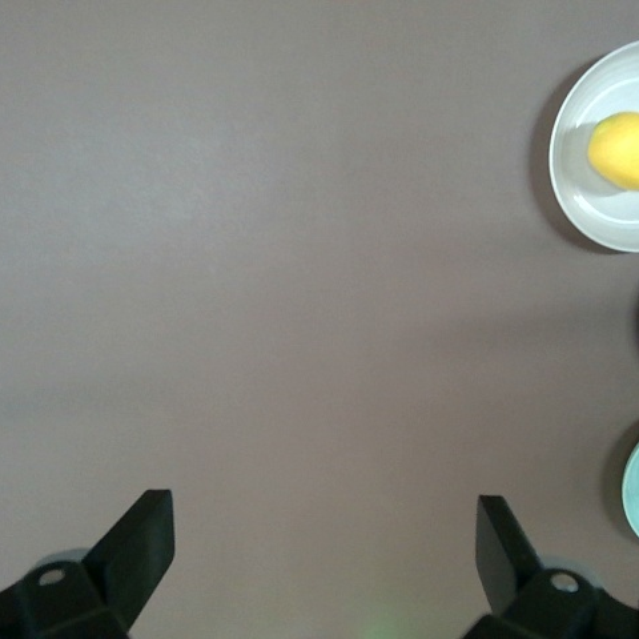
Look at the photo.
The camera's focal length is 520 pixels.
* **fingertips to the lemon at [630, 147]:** 17.6 inches.
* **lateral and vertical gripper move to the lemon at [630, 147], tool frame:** 10.0 inches right, then 7.7 inches up.
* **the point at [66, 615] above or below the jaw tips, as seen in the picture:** Below.
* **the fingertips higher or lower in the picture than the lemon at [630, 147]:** Lower.
